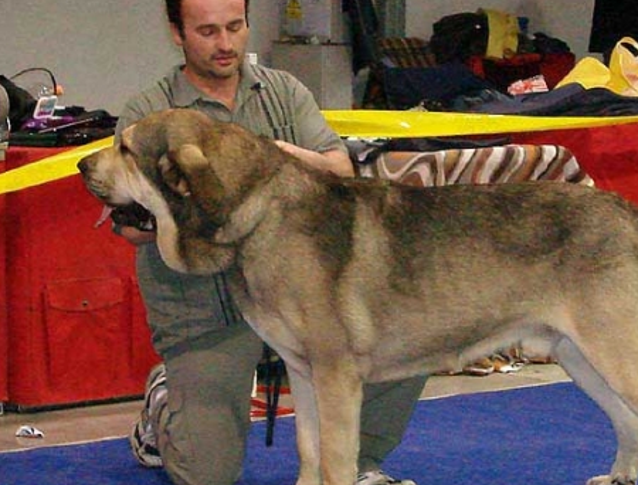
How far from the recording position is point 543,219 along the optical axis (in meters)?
4.47

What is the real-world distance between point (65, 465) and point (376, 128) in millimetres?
2356

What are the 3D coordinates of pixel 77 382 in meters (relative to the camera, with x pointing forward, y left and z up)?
(6.18, 0.91, -0.52)

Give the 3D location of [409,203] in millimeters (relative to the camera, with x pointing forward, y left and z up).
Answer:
(4500, -247, 107)

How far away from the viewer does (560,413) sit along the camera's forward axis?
240 inches

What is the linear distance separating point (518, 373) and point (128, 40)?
5709mm

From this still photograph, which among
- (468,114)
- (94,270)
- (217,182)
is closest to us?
(217,182)

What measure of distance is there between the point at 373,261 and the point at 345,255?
81 mm

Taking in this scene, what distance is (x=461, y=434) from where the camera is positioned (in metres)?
5.77

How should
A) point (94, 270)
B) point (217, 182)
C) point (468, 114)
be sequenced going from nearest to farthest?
1. point (217, 182)
2. point (94, 270)
3. point (468, 114)

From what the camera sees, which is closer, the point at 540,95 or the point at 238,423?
the point at 238,423

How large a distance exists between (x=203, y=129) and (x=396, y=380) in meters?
0.99

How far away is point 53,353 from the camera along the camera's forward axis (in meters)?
6.09

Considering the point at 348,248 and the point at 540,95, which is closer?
the point at 348,248

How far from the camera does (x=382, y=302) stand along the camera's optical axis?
14.5 feet

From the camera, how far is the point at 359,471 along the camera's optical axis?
16.0 feet

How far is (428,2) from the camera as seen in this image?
13.4 m

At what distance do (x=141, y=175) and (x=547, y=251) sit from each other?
3.65ft

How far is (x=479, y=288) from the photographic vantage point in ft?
14.6

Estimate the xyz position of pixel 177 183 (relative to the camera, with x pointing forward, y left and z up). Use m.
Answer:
(4.27, 0.37, 0.15)

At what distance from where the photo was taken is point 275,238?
435 centimetres

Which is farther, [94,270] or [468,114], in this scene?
[468,114]

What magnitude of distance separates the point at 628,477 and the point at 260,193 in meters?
1.45
